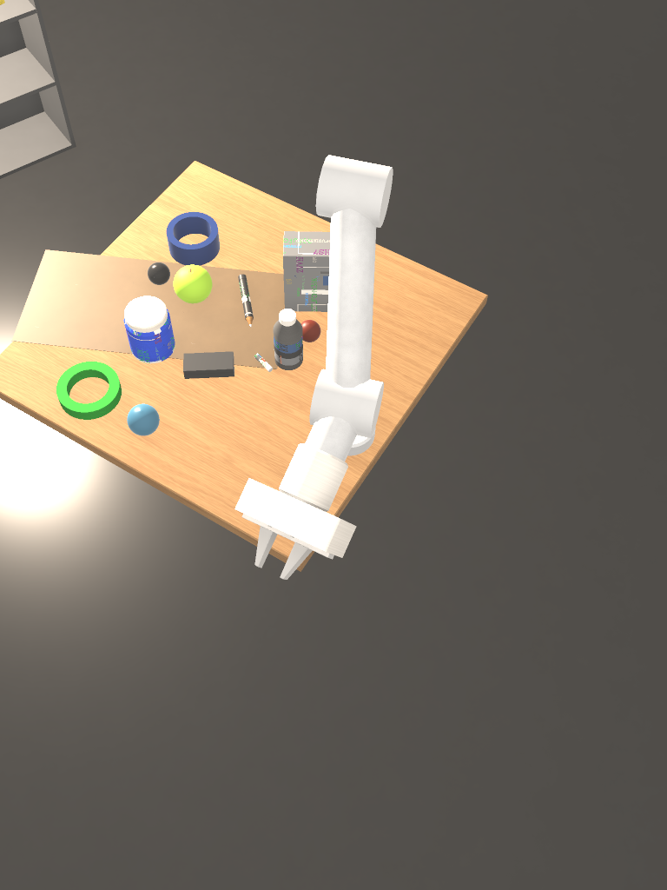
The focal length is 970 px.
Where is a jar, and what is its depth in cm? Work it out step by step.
Location: (148, 329)
Endpoints: (141, 296), (157, 361)
Span in pixels = sqrt((157 - 141)^2 + (361 - 296)^2) = 67 px
Real span ≈ 12.3 cm
Distance from the camera = focal length * real span / span in pixels = 970 * 12.3 / 67 = 178.1 cm
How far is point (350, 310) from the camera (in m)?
1.194
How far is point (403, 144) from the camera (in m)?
3.084
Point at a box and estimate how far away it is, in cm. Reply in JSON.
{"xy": [306, 270], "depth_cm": 179.8}
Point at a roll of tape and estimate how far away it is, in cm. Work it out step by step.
Location: (95, 407)
Endpoints: (59, 400), (118, 380)
Span in pixels = sqrt((118 - 59)^2 + (400 - 380)^2) = 62 px
Real span ≈ 11.1 cm
Distance from the camera = focal length * real span / span in pixels = 970 * 11.1 / 62 = 173.7 cm
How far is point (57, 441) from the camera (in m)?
2.475
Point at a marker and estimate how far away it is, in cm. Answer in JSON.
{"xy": [246, 299], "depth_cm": 189.1}
